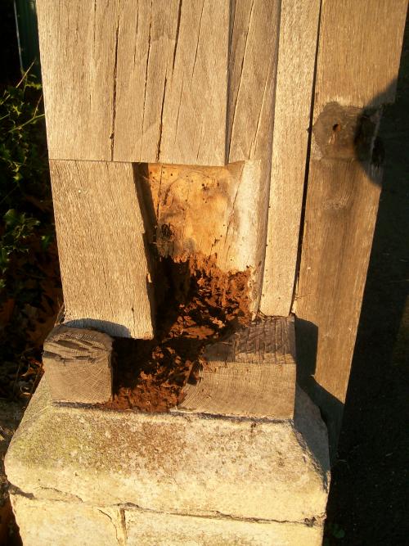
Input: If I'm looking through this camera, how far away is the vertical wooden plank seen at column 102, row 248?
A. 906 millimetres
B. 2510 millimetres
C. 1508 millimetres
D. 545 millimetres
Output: A
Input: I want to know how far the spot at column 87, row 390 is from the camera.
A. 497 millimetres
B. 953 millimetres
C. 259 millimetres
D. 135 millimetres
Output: B
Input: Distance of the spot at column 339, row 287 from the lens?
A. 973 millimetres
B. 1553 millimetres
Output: A
